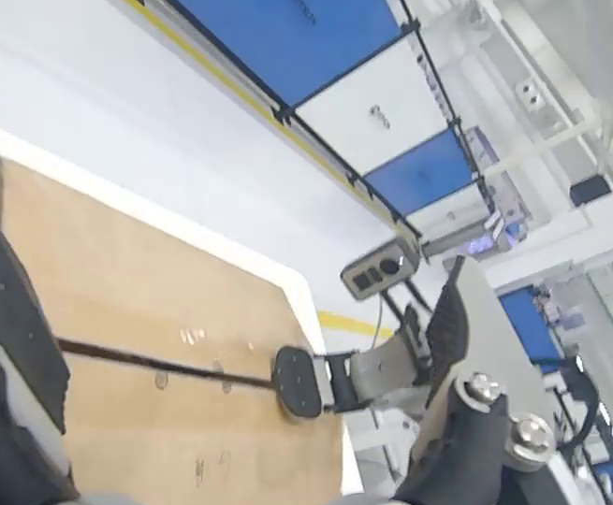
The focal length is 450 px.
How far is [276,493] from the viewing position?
325mm

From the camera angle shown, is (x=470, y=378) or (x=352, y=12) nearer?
(x=470, y=378)

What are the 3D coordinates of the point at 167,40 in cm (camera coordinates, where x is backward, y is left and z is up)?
(-229.4, 74.0, 115.5)

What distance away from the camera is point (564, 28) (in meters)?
6.04

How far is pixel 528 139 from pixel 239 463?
6498mm

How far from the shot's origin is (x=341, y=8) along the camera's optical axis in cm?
269.9

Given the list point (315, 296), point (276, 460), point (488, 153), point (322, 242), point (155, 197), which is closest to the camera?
point (276, 460)

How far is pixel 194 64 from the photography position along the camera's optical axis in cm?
246.8

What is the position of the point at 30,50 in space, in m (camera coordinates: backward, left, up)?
(-1.371, 0.943, 0.703)

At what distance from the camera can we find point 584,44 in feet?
19.51

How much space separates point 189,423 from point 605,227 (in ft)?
19.72

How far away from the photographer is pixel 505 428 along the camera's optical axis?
0.269ft

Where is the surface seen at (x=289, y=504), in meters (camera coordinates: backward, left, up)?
(-0.335, 0.012, -0.188)

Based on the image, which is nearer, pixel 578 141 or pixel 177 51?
pixel 177 51

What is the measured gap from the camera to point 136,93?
186.0 centimetres

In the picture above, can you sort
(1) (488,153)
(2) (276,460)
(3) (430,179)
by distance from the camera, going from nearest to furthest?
(2) (276,460) < (3) (430,179) < (1) (488,153)

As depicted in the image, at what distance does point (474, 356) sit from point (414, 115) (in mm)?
3978

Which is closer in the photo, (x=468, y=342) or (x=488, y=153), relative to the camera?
(x=468, y=342)

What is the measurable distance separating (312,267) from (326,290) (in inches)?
7.23

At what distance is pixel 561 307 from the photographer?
634.2 centimetres

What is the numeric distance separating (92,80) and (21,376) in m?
1.85

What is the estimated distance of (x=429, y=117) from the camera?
3.88 meters

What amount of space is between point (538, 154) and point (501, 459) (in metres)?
6.60
